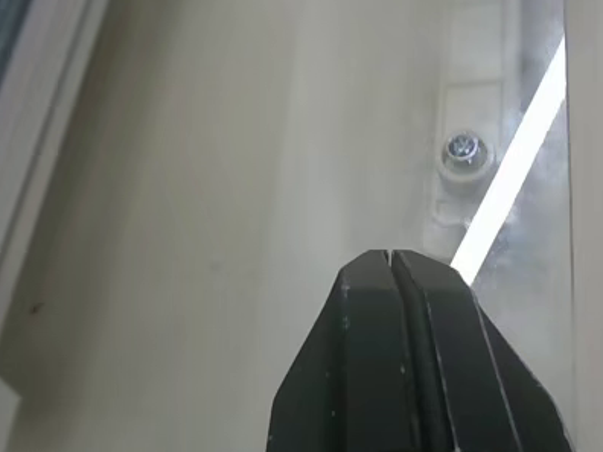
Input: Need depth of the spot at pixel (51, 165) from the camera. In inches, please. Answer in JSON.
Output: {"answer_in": 6.5}
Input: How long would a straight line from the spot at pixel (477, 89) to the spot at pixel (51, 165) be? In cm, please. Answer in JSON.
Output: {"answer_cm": 11.7}
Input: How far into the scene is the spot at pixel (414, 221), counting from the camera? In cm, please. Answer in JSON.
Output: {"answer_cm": 15.3}
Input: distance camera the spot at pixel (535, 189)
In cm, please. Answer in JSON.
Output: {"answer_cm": 13.7}
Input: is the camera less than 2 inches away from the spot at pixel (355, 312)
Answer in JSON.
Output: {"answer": false}
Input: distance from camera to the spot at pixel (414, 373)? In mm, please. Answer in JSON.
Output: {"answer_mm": 63}
